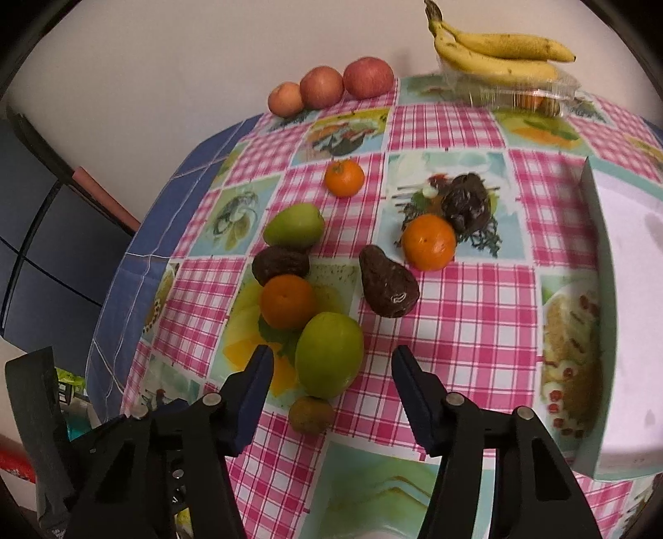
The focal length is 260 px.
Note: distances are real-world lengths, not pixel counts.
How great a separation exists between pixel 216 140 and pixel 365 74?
0.403 m

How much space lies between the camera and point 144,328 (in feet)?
0.903

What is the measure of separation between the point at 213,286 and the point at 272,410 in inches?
5.71

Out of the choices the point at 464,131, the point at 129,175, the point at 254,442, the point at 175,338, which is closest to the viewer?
the point at 254,442

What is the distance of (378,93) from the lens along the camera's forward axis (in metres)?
0.294

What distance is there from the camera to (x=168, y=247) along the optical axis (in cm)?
33.7

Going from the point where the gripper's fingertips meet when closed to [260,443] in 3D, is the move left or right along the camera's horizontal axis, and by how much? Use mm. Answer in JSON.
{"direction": "left", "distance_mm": 51}

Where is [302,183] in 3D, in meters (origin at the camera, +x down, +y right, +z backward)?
(-0.109, -0.030, -0.259)

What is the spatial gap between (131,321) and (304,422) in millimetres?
341

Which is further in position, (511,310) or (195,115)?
(195,115)

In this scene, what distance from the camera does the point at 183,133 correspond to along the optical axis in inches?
21.45

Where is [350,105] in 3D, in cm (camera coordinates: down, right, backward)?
(-27.3, 3.1, -31.7)

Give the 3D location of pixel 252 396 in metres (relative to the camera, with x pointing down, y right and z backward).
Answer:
(0.040, -0.028, -0.082)

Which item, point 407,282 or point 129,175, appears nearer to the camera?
point 407,282

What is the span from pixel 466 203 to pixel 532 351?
3.98 inches

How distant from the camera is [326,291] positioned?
188 millimetres

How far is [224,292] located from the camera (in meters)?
0.234

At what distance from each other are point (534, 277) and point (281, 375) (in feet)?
0.616

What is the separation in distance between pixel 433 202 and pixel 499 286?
86 millimetres

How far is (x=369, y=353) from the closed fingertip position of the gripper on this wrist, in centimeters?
3.5

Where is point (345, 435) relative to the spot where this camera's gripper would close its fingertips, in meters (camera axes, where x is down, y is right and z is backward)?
(0.055, 0.008, -0.006)

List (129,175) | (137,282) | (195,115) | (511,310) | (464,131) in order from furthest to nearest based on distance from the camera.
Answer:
(129,175) > (195,115) > (137,282) > (464,131) > (511,310)

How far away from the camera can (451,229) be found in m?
0.142

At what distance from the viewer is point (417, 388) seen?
80 millimetres

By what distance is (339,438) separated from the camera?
0.445ft

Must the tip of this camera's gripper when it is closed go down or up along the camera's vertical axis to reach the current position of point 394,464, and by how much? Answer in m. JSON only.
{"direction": "down", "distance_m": 0.066}

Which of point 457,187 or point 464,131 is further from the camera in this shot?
point 464,131
